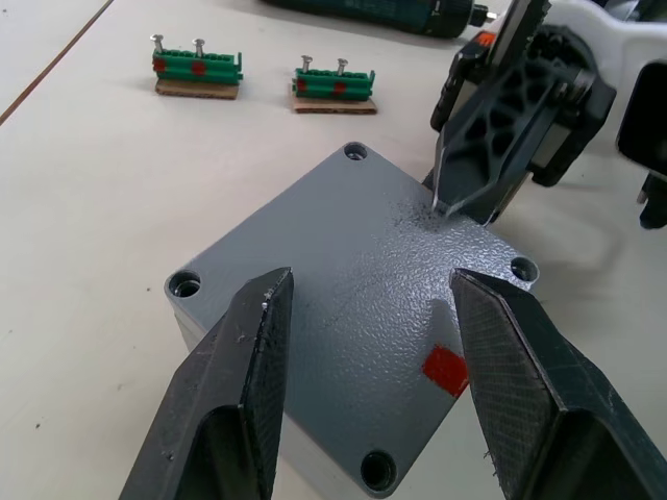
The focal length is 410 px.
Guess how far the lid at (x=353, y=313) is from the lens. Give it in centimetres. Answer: 10.1 cm.
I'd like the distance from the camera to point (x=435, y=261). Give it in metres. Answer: 0.114 m.
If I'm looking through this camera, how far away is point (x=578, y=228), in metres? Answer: 0.221 m.
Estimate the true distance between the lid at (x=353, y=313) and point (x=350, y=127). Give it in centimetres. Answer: 16.1 cm.
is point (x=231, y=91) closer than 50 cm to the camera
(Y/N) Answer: Y.
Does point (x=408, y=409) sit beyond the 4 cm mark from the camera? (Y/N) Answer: Y.
